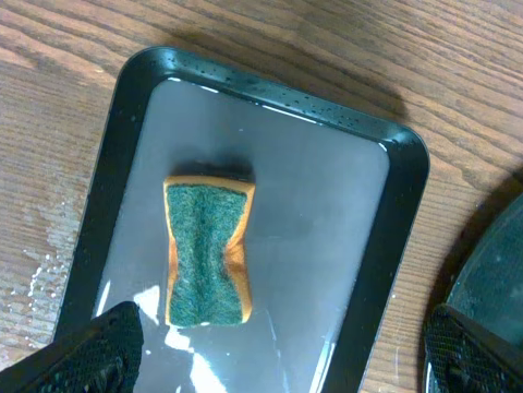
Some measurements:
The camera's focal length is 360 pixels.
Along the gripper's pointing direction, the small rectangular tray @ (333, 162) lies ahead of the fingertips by 16.5 cm.
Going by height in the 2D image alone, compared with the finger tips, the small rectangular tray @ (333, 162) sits higher.
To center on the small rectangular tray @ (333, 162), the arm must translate right.
